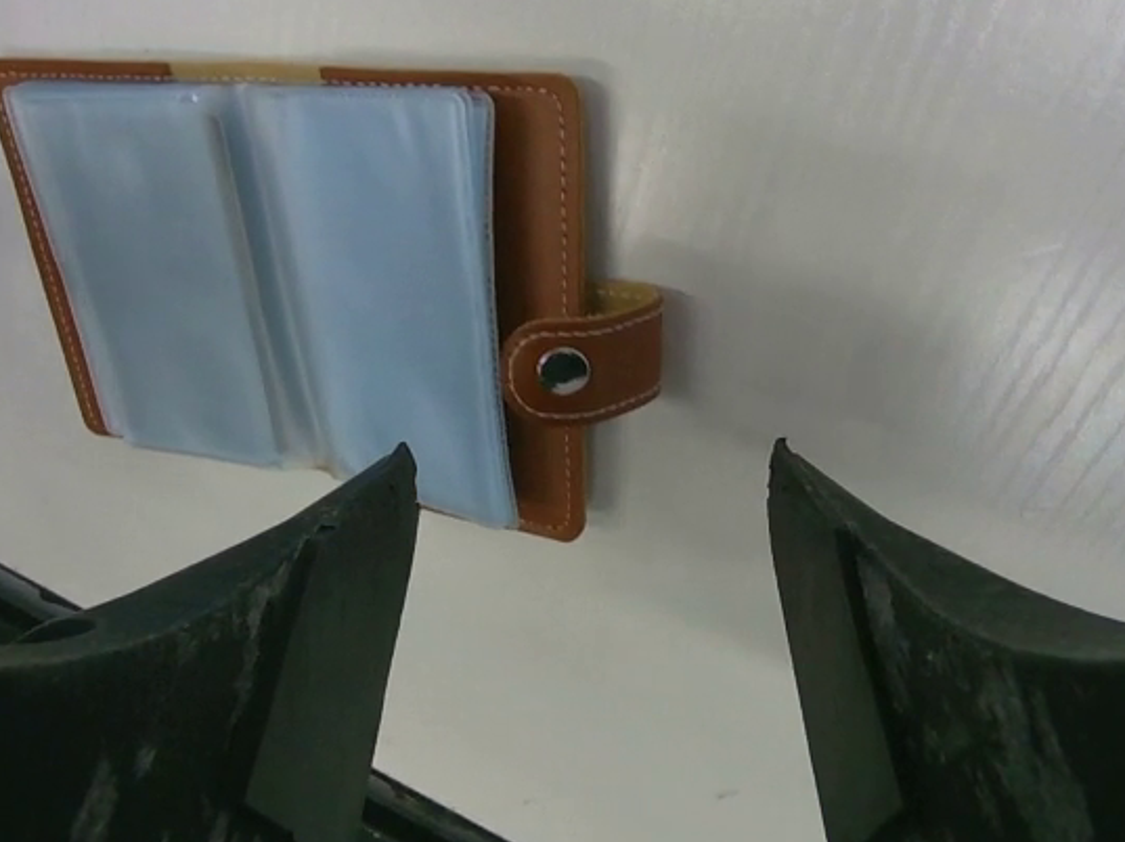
Measure the width of the wallet from the image. 0.097 m
